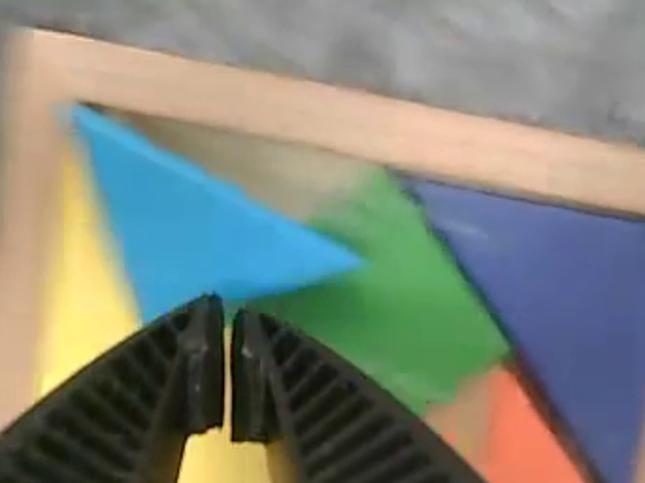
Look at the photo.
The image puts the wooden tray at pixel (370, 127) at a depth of 140 mm.
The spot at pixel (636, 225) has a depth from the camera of 147 mm.
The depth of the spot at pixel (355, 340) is 142 mm.
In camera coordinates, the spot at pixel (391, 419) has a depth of 100 mm.
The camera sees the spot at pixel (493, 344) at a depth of 146 mm.
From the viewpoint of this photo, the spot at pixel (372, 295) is 142 mm away.
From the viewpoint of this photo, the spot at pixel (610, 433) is 152 mm away.
